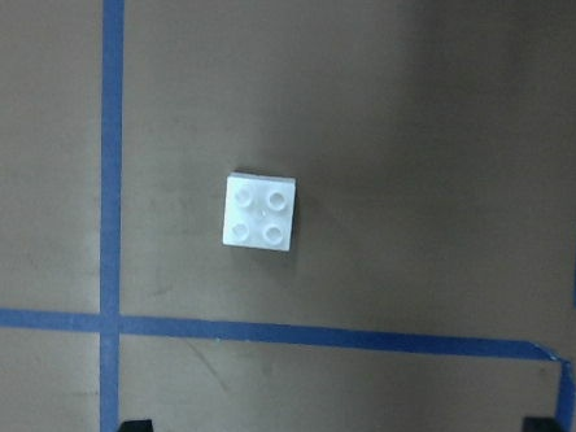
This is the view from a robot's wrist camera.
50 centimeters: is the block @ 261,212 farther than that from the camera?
No
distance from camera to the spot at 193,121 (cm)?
29.6
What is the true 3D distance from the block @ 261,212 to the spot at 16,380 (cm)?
16.3
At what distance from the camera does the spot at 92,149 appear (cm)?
30.0
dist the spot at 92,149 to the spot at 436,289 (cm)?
18.7
